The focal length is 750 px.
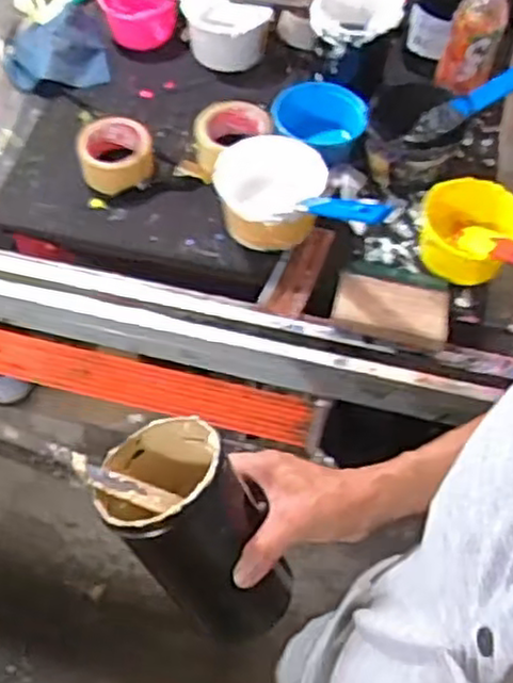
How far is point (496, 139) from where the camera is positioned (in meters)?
0.976

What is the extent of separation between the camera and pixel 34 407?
1.440 metres

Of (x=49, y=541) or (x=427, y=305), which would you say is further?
(x=49, y=541)

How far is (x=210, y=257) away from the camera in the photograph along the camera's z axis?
88.7 centimetres

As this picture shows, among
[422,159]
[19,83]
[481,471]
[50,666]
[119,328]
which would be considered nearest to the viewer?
[481,471]

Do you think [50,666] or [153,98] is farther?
[50,666]

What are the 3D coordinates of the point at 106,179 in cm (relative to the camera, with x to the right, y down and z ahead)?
(-18.9, -20.4, 92.3)

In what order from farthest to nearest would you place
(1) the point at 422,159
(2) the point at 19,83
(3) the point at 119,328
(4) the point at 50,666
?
(4) the point at 50,666 > (2) the point at 19,83 > (1) the point at 422,159 > (3) the point at 119,328

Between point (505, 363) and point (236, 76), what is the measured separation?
555 mm

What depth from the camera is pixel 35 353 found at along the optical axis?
1.105 metres

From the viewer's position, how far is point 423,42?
3.229ft

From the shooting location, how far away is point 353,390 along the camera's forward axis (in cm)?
81.4

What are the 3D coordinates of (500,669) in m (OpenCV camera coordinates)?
(0.091, 0.123, 0.298)

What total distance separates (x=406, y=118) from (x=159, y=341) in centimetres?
40.4

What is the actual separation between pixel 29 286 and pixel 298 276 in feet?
1.004

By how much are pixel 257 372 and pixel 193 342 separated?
0.077 metres

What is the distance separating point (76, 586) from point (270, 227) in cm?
89.4

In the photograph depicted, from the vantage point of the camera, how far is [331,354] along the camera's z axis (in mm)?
794

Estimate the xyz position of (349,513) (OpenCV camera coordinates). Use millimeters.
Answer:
(66, 124, 558)

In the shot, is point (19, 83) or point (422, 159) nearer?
point (422, 159)

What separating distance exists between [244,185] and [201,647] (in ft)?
2.951

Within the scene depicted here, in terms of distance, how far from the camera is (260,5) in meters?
0.984

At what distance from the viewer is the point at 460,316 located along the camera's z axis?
2.806ft
